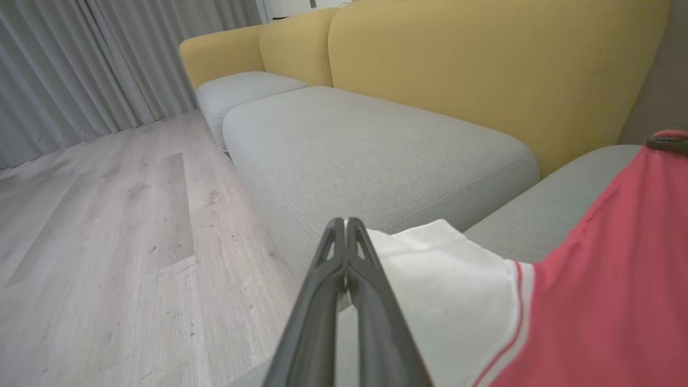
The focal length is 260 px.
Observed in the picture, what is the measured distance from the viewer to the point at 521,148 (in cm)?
56.8

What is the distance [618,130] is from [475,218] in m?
0.425

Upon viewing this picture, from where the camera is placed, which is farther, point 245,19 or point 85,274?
point 245,19

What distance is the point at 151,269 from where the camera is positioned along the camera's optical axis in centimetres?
90.4

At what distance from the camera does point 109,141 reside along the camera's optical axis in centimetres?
235.7

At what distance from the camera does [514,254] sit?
0.300 meters

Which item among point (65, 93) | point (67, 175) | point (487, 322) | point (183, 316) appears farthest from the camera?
point (65, 93)

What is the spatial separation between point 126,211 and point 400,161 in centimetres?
139.2

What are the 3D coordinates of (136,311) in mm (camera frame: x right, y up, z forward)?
(-621, -320, 763)

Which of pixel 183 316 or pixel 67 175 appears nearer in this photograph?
pixel 183 316

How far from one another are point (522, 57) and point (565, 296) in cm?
58.3

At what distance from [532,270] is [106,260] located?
4.327ft

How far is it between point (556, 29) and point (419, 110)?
0.355 m

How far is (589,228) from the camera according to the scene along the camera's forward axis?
28.0cm

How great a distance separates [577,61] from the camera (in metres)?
0.503

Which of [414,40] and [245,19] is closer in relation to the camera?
[414,40]

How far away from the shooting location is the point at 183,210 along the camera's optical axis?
1.190 m

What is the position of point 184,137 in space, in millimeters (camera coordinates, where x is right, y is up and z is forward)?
(-1282, 543, 2086)

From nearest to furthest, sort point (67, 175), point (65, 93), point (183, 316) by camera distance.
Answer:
1. point (183, 316)
2. point (67, 175)
3. point (65, 93)

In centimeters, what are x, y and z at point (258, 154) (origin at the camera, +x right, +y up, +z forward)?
(-23.6, 14.0, 72.2)

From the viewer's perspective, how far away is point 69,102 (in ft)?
7.662

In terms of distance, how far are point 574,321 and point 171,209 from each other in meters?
1.407

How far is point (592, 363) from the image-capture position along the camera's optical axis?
0.191 metres
